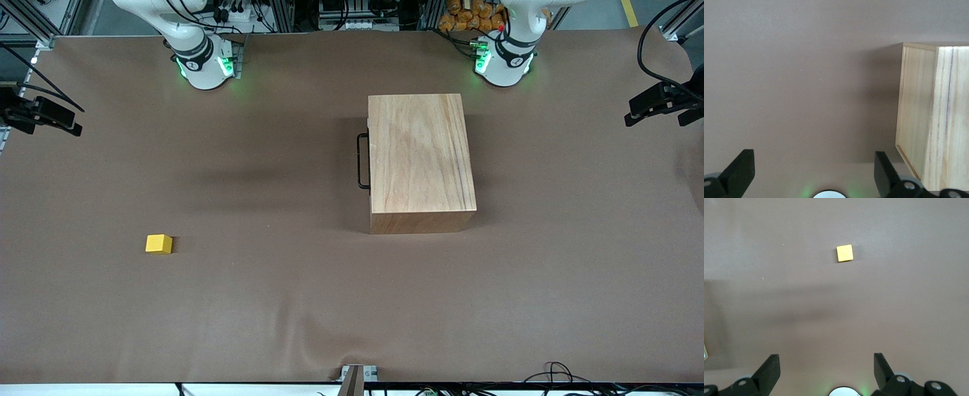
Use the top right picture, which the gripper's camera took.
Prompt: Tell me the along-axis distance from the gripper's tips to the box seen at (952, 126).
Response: I'd say 278 mm.

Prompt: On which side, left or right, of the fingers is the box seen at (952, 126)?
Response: Right for the box seen at (952, 126).

